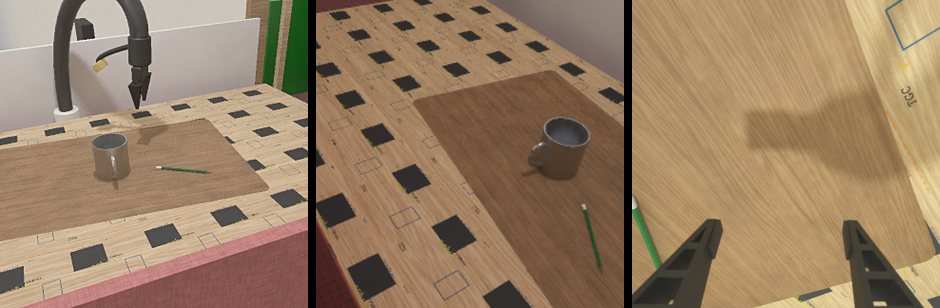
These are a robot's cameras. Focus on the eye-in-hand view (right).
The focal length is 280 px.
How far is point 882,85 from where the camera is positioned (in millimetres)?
214

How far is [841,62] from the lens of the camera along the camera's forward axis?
20.6 cm

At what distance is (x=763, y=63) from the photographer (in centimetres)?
21.1

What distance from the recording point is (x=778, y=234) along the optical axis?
315 millimetres

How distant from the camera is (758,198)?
287 millimetres

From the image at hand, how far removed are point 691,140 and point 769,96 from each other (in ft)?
0.27

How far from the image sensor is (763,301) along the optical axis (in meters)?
0.39

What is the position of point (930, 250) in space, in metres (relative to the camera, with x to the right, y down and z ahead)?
(0.171, 0.114, 0.316)

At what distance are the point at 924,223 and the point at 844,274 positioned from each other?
0.12 meters

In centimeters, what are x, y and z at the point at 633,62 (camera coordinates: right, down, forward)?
(-11.5, -7.0, 21.8)

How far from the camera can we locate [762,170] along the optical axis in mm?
267

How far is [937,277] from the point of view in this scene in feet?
1.13

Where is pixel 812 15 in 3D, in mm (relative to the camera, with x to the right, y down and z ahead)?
(19, -96, 190)

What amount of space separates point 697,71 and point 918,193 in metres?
0.23

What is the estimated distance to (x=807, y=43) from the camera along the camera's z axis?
20.1cm

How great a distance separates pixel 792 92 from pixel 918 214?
0.618ft

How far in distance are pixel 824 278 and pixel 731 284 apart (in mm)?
124
